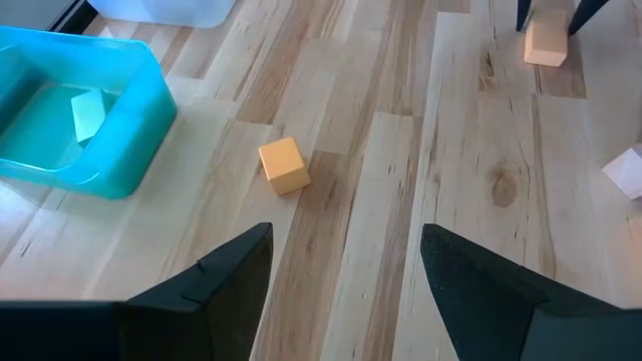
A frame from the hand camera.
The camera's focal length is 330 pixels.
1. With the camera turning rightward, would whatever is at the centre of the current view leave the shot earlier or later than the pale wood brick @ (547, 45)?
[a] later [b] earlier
b
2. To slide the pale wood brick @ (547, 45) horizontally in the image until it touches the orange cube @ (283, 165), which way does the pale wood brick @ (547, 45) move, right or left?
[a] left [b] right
a
